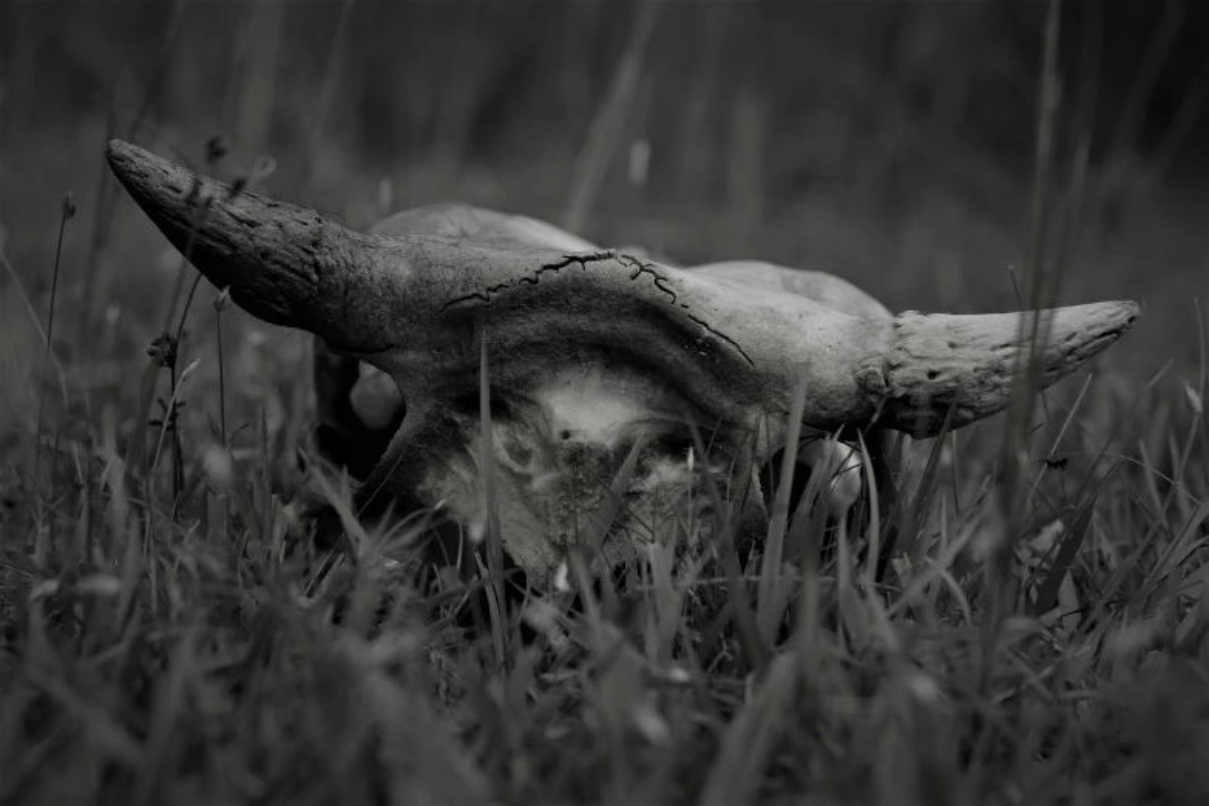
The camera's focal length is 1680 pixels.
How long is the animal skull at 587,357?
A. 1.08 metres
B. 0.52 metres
B
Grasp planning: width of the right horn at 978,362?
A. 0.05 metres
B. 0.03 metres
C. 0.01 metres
A
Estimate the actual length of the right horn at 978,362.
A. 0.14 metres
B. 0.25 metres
A
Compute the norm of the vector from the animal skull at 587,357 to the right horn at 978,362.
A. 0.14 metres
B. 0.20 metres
B
